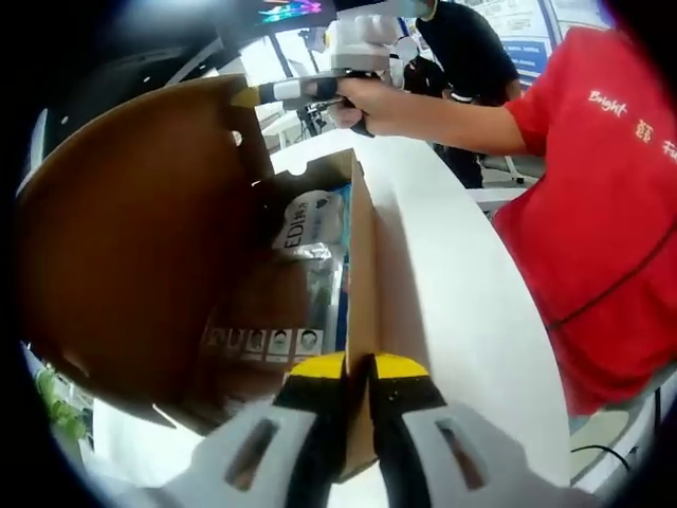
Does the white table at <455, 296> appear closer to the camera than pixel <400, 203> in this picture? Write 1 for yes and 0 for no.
1
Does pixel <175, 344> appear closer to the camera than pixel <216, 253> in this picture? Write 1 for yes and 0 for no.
1
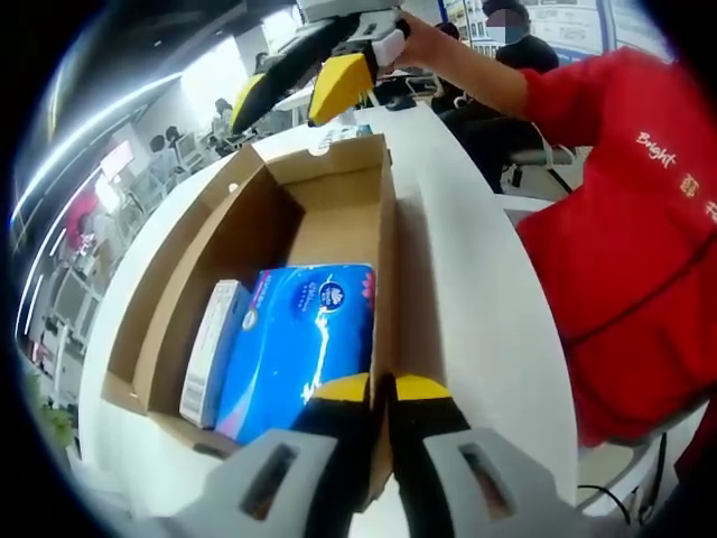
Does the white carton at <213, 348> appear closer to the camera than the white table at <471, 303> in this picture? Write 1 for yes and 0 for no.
1
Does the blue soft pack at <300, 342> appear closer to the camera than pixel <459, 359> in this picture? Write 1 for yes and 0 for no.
1
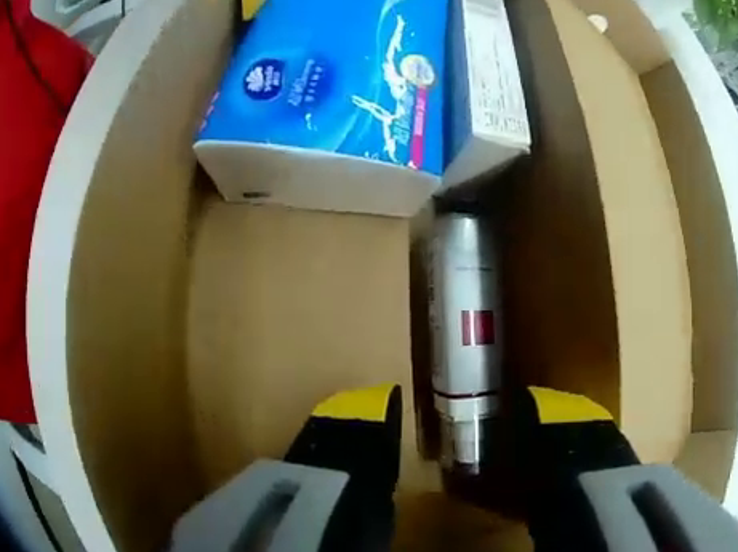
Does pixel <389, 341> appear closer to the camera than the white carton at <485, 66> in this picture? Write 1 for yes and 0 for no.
0
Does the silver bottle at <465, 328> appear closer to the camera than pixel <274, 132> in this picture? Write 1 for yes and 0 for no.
0
